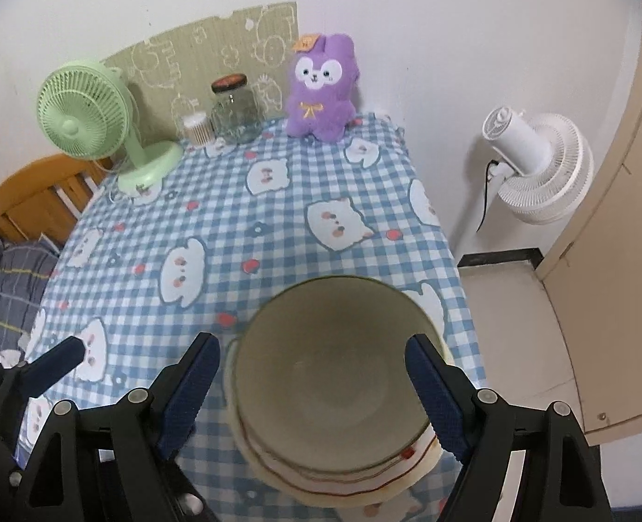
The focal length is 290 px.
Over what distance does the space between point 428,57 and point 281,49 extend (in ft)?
1.05

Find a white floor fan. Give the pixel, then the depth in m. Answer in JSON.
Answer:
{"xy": [542, 166], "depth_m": 0.463}

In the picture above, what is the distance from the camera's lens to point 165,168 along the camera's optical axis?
1.691 ft

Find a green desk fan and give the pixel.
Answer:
(82, 115)

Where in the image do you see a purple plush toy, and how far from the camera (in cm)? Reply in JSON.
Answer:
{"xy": [321, 87], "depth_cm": 45.0}

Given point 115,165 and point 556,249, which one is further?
point 556,249

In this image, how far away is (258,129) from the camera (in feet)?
1.80

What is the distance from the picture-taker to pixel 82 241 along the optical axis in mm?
424

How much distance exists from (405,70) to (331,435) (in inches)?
26.05

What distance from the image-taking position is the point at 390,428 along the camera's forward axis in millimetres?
138

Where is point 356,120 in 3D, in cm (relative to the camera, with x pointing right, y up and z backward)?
(7.9, 30.5, -56.9)

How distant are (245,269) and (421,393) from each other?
30.3 centimetres

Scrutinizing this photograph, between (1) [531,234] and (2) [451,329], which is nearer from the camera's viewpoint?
(2) [451,329]

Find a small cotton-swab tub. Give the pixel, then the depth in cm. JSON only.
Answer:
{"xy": [196, 128], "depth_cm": 51.6}

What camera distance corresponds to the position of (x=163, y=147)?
555mm

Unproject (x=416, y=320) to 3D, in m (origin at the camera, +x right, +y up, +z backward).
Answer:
(0.061, -0.038, -0.174)

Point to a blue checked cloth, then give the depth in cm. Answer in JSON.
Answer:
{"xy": [230, 231], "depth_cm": 40.5}

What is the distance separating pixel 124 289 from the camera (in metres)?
0.36

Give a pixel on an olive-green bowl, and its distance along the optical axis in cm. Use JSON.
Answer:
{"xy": [333, 361], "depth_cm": 18.3}

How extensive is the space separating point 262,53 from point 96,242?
500 mm

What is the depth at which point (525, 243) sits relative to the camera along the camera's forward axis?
1065 mm

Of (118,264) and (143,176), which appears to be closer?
(118,264)

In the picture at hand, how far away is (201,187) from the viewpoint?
476 mm
